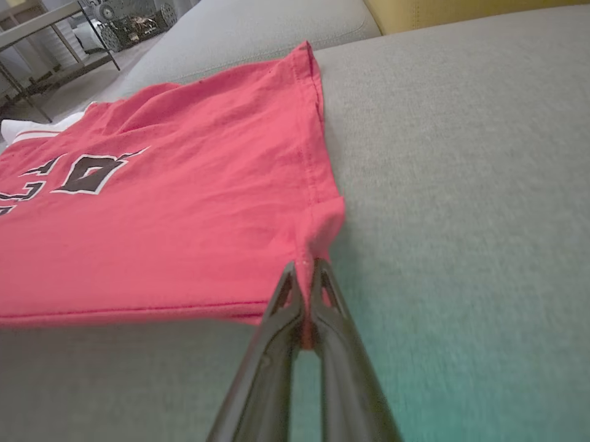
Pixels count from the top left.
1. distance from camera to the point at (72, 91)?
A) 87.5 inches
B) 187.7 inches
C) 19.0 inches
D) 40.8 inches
A
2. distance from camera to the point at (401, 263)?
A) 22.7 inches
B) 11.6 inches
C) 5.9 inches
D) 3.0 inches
C
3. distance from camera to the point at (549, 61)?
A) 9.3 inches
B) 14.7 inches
A
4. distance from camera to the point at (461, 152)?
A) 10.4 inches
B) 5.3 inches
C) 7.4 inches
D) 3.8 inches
C
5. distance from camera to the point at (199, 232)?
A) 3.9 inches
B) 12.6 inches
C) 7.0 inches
C
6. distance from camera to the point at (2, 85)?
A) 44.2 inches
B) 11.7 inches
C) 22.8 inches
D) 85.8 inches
D
